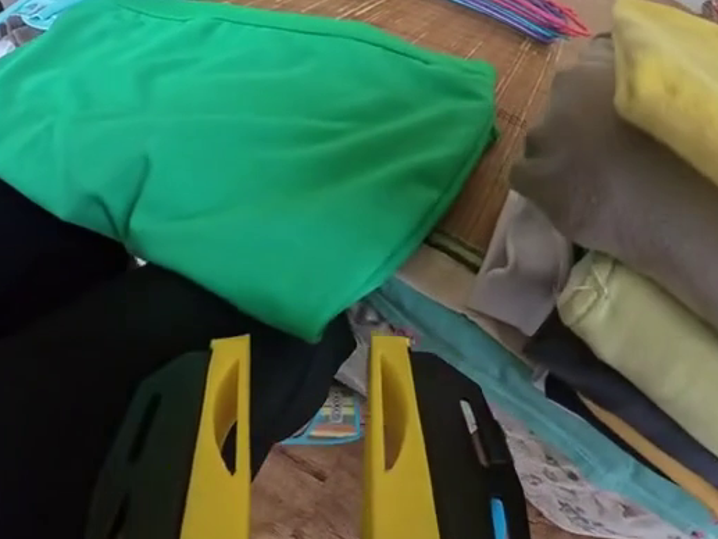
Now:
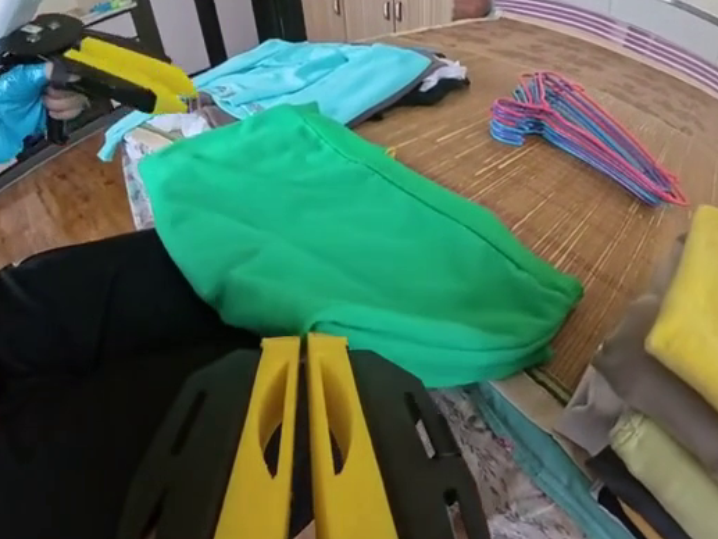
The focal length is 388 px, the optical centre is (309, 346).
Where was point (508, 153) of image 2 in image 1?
[367, 1]
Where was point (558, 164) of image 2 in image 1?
[429, 7]
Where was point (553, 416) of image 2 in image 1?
[463, 289]
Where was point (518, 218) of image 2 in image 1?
hidden
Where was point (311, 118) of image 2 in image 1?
[128, 1]
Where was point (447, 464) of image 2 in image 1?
on the gripper
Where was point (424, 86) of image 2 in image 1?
out of view
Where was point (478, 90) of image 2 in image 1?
out of view
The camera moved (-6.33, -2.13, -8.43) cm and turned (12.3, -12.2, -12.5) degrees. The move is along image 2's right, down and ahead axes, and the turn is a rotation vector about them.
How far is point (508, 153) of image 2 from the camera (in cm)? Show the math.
In image 1: (367, 1)
Lens distortion: too large to triangulate
Depth ≈ 51.8 cm
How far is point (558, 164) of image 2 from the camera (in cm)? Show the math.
In image 1: (429, 7)
Lens distortion: too large to triangulate
Depth ≈ 49.8 cm
